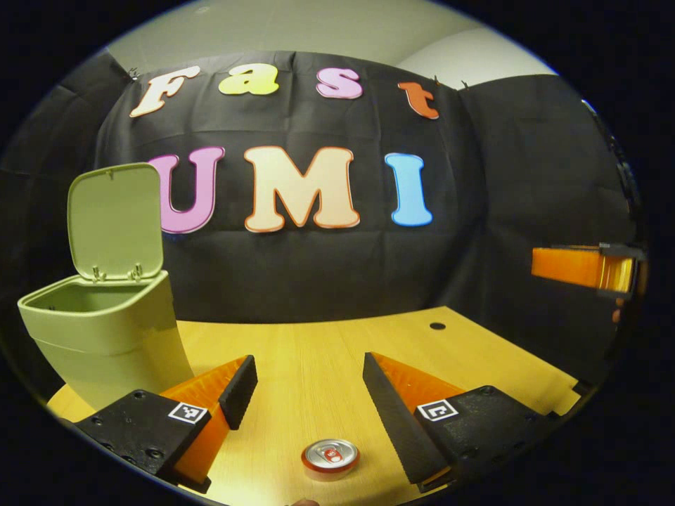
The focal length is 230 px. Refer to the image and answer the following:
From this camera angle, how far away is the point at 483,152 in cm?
74.7

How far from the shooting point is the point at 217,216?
24.14 inches

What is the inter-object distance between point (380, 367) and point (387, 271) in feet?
2.174

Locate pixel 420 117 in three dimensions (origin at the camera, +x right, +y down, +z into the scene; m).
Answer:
(0.366, -0.637, 0.727)

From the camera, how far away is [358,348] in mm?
563

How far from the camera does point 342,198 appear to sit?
0.696 metres

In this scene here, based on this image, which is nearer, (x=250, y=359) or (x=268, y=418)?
(x=250, y=359)

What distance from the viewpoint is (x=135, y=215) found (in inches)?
9.46

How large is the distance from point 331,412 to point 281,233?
55.9cm

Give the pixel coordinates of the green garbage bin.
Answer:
(103, 334)

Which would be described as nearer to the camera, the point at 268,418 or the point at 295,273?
the point at 268,418

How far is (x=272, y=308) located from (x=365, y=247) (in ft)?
1.285

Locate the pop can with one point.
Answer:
[329, 455]

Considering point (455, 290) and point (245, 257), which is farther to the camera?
point (455, 290)

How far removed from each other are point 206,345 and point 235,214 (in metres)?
0.454

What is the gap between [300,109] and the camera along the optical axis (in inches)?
24.73

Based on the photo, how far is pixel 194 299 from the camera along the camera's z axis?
25.52 inches

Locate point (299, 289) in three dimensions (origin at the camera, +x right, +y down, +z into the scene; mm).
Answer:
(-121, 135, 716)

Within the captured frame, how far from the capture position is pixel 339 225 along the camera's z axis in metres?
0.707
